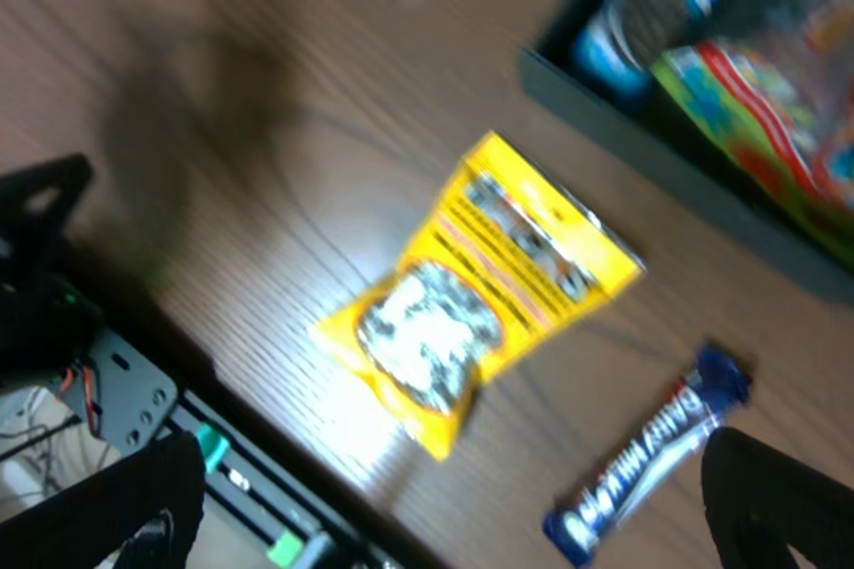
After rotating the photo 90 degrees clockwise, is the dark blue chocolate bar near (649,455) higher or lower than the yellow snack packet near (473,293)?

Lower.

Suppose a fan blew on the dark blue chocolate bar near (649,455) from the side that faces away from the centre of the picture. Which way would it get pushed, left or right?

Left.

